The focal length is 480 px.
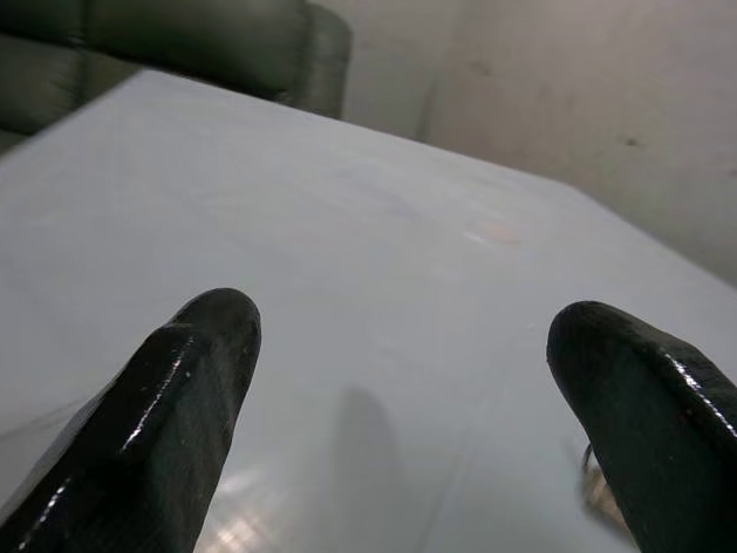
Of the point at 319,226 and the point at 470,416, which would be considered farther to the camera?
the point at 319,226

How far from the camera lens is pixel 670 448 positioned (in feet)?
0.215

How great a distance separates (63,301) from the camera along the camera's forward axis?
0.634 ft

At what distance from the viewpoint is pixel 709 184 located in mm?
820

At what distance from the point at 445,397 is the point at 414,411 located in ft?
0.072

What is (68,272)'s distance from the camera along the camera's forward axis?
0.693ft

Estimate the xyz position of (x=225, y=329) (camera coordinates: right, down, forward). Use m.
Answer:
(-0.025, 0.009, 0.082)

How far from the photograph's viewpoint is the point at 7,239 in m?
0.219

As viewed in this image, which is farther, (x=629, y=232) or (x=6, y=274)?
(x=629, y=232)

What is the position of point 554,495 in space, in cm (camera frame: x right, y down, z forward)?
(7.1, 8.3, 18.0)

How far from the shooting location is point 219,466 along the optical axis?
8.1 cm

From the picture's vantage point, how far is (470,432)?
0.198 m

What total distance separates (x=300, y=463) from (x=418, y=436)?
0.051 metres

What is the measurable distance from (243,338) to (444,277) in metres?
0.259

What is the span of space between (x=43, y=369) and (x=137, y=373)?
4.88 inches

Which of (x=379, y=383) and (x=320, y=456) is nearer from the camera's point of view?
(x=320, y=456)

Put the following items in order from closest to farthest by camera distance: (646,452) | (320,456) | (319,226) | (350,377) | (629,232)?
(646,452), (320,456), (350,377), (319,226), (629,232)

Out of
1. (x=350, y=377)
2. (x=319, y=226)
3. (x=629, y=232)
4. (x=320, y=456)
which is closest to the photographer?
(x=320, y=456)

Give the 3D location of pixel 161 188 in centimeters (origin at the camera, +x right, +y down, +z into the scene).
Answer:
(-14.1, -6.0, 32.4)

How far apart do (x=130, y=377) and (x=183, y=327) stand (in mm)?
14

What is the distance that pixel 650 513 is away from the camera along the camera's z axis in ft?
0.227

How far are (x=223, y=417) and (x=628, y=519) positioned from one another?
0.068 meters

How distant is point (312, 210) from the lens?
375 millimetres
